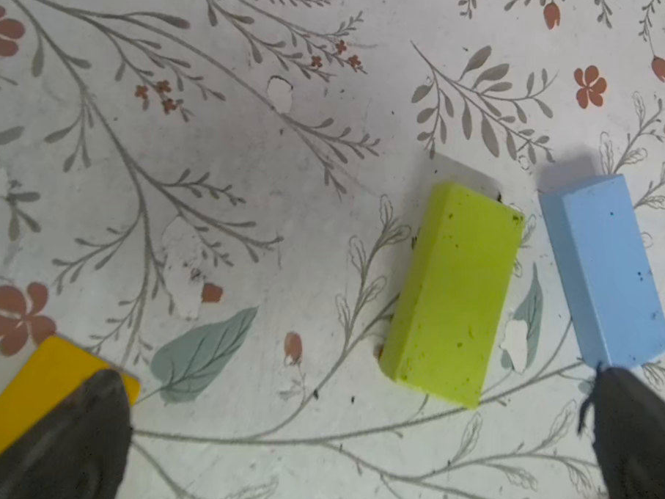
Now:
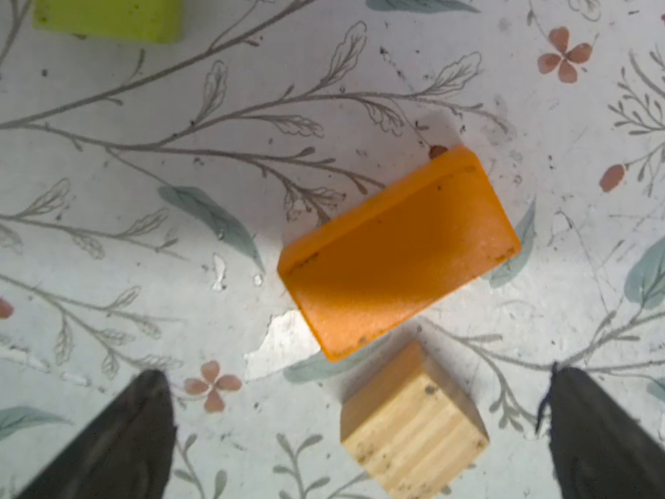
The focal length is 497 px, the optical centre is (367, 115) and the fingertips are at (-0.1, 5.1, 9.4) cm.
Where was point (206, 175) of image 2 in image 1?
out of view
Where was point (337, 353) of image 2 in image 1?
out of view
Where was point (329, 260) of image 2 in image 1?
out of view
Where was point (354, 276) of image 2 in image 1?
out of view
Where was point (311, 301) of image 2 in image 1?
out of view
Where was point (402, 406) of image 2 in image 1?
out of view
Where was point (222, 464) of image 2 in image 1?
out of view
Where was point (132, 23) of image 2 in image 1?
[462, 391]
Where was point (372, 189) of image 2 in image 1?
out of view
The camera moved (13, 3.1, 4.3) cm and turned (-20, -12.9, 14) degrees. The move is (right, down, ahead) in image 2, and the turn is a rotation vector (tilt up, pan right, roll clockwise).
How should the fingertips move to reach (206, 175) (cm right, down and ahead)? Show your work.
Match in image 1: out of view, so can't triangulate
Depth: about 13.5 cm
Right of the camera = (x - centre x) * depth / focal length = (206 - 367) * 13.5 / 497 = -4.4 cm
Down from the camera = (y - centre y) * depth / focal length = (175 - 115) * 13.5 / 497 = 1.6 cm
From the fingertips = (right, down, depth) - fingertips = (-4.4, 1.6, 13.5) - (-0.1, 5.1, 9.4) = (-4.3, -3.5, 4.1) cm
Is that point where the fingertips would close? no
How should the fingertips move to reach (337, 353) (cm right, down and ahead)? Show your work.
Match in image 1: out of view, so can't triangulate
Depth: about 13.0 cm
Right of the camera: about -0.8 cm
Down from the camera: about 5.8 cm
From the fingertips = (right, down, depth) - fingertips = (-0.8, 5.8, 13.0) - (-0.1, 5.1, 9.4) = (-0.7, 0.7, 3.6) cm
Is that point where the fingertips would close? no
